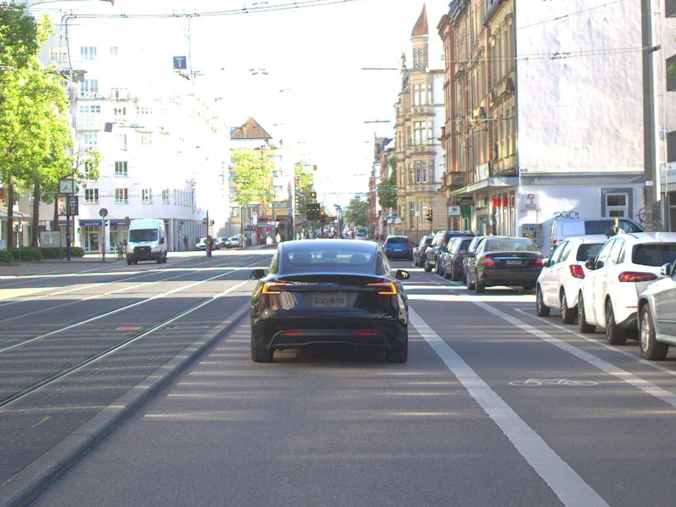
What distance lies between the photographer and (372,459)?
1084 centimetres

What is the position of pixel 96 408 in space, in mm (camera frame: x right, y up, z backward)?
(-2053, -1306, -13312)

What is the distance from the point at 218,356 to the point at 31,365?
2389mm

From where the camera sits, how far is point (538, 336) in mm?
22297

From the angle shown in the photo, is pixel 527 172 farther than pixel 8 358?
Yes

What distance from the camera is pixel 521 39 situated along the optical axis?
7521cm

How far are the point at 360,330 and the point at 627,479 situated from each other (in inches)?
299

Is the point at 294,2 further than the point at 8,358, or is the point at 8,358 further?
the point at 294,2

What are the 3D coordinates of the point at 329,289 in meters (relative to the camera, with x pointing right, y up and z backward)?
(-0.09, -0.39, -17.27)

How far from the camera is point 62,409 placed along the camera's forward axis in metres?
13.3

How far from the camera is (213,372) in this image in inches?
673

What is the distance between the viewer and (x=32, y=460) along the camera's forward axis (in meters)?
10.4

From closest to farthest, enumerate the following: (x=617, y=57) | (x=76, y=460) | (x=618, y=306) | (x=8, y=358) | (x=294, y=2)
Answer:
(x=76, y=460) → (x=8, y=358) → (x=618, y=306) → (x=294, y=2) → (x=617, y=57)

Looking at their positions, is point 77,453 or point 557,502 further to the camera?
point 77,453

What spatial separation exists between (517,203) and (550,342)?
55.8m

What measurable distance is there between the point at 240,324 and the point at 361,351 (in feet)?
22.9

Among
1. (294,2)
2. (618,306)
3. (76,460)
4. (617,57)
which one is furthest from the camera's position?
(617,57)

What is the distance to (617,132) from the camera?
7080 centimetres

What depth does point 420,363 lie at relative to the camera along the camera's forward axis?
706 inches

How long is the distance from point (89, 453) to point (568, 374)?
7352mm

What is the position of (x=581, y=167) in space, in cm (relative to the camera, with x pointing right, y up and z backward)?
(1104, 388, -7073)

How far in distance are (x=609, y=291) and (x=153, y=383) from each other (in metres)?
9.54

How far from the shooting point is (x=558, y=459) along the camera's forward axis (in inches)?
422
